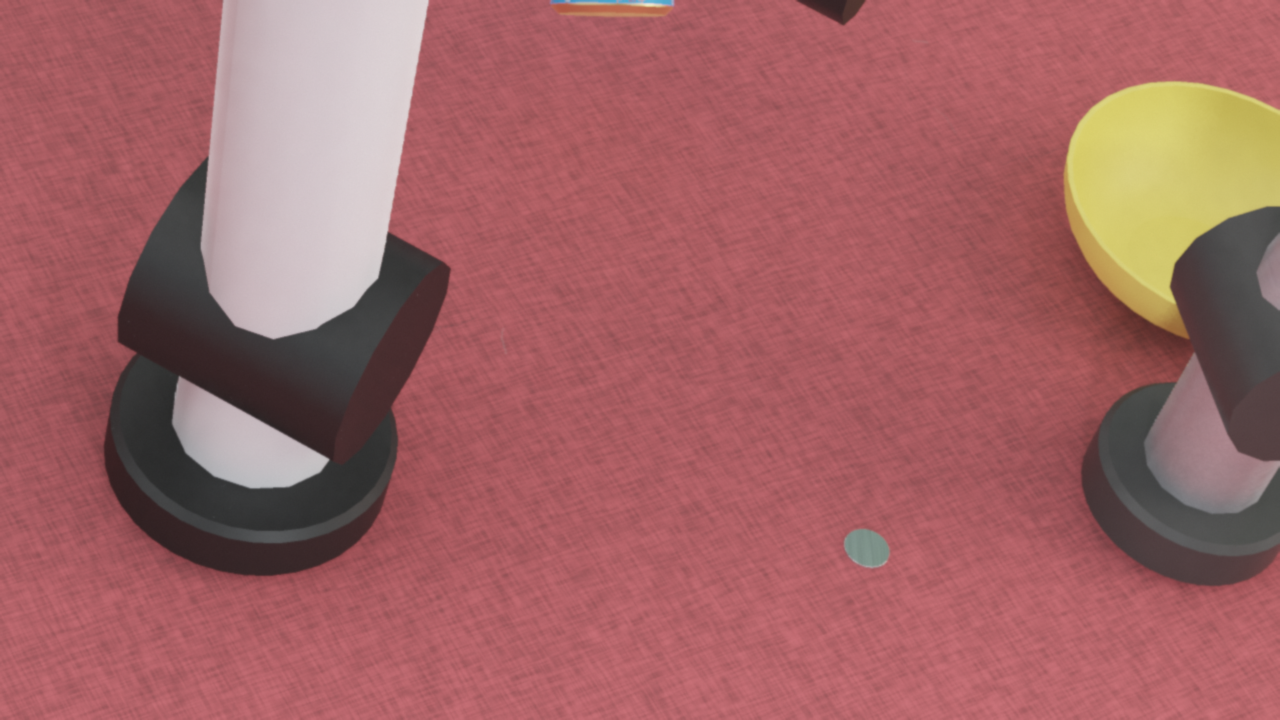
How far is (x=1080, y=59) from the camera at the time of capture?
1974mm

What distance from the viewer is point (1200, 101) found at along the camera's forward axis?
190.1 cm

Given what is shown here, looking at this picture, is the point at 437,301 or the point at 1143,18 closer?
the point at 437,301

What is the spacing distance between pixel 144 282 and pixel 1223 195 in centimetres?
70.2

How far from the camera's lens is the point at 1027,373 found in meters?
1.798

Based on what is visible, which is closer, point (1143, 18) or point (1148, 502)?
point (1148, 502)

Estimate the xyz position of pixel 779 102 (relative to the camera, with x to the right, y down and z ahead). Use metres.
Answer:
(0.080, -0.148, 1.887)

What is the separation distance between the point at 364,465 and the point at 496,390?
0.391ft

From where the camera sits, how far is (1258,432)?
163.8cm

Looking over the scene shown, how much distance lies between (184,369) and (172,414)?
3.15 inches

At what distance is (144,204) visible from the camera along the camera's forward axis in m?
1.723

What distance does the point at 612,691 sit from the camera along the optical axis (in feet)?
5.236

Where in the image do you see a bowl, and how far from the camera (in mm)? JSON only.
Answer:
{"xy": [1165, 182], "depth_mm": 1907}

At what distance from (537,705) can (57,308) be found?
1.058 feet

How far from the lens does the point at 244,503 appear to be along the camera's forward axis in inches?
61.85

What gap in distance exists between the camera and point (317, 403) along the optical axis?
4.892 ft

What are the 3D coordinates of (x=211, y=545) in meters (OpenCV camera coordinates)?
(-0.204, 0.088, 1.567)

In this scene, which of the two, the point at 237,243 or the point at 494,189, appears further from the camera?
the point at 494,189
